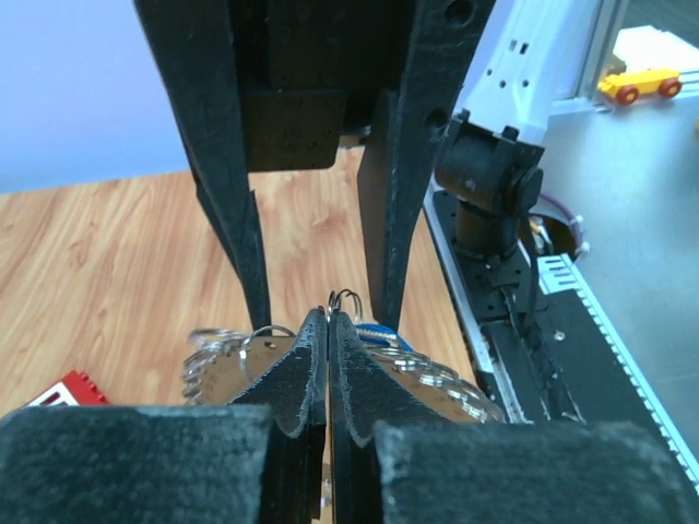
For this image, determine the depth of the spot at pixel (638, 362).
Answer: About 16.1 inches
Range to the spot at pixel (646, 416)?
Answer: About 14.7 inches
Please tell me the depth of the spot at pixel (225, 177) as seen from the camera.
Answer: About 5.6 inches
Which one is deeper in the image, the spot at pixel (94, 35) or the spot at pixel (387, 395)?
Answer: The spot at pixel (94, 35)
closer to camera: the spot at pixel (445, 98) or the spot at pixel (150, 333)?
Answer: The spot at pixel (445, 98)
